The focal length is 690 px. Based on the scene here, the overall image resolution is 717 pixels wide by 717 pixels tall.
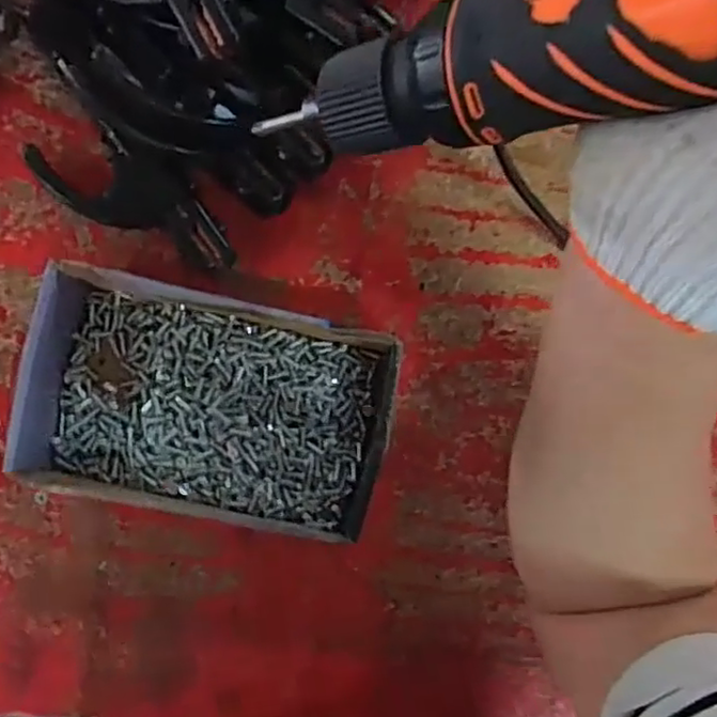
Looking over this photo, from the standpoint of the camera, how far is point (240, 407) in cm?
41.8

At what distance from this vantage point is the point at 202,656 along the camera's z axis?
41.3 cm

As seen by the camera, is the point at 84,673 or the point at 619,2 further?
the point at 84,673

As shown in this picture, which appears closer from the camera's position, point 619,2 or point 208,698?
point 619,2

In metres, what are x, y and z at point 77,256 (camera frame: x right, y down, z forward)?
(-0.174, -0.059, 0.435)

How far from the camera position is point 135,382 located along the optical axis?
0.418 meters

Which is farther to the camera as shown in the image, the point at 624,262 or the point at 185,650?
the point at 185,650

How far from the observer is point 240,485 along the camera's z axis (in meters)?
0.411

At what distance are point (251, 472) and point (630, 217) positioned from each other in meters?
0.281

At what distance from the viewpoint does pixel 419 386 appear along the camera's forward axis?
1.439 feet

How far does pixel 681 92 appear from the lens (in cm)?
17.8

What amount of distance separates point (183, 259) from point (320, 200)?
93mm

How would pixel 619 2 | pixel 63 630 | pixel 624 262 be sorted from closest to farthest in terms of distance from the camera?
pixel 619 2 → pixel 624 262 → pixel 63 630

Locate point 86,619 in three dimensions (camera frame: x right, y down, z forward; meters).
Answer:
(-0.170, 0.164, 0.407)

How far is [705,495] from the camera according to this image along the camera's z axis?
29.1cm

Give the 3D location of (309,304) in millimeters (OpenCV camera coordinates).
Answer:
(-32, -31, 445)

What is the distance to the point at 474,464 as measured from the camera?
1.446 feet

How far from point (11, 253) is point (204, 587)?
0.238m

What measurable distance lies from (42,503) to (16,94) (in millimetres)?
249

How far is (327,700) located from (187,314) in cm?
25.6

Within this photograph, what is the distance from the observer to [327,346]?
431 millimetres

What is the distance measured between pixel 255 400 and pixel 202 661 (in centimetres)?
16.9

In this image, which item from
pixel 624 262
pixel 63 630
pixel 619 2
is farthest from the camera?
pixel 63 630
